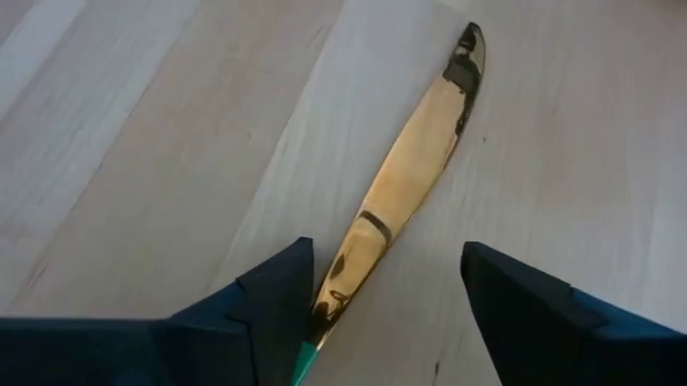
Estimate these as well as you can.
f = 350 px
[request] More than 2in between the camera and the knife at pixel [403, 204]? Format: JSON
[reply] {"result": true}
[request] Which one is less deep in the scene, the surface at [588, 90] or the surface at [160, 282]? Format: JSON
[reply] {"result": "surface at [160, 282]"}
[request] Find the real distance, not the image one, between the surface at [160, 282] and the knife at pixel [403, 204]. Use inches. Roughly is fine. Format: JSON
[reply] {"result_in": 3}
[request] Check whether the distance from the camera to the surface at [584, 237] is below 9.4in. Format: JSON
[reply] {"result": true}
[request] Depth estimate for the surface at [205, 206], please. Use inches. Roughly is fine. Format: JSON
[reply] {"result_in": 4}
[request] Report the depth value at the surface at [121, 220]. Use inches. Roughly is fine. Format: JSON
[reply] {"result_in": 4}
[request] I'd like the distance from the camera to the surface at [46, 204]. Use inches. Roughly is fine. Format: JSON
[reply] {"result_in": 4}
